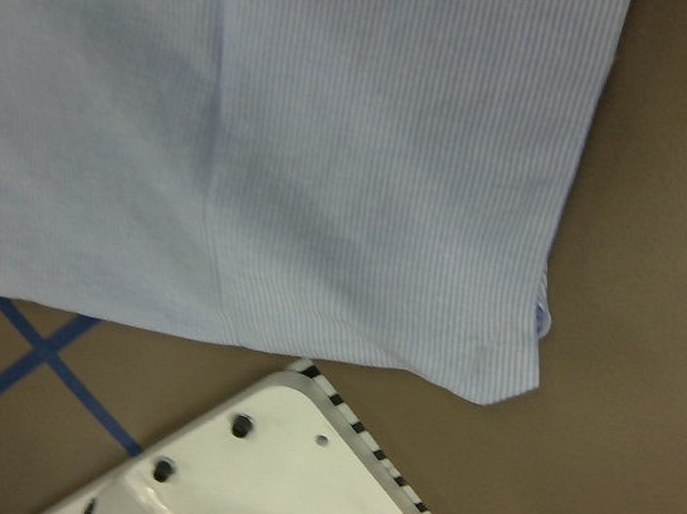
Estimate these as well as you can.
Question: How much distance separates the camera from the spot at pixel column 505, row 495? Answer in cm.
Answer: 30.2 cm

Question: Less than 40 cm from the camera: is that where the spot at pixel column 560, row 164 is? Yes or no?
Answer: Yes

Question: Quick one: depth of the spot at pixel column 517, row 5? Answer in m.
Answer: 0.220 m

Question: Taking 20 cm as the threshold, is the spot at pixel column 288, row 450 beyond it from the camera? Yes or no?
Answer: Yes

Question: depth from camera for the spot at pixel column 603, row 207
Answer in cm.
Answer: 24.3 cm

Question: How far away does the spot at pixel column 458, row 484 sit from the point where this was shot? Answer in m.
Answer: 0.305 m

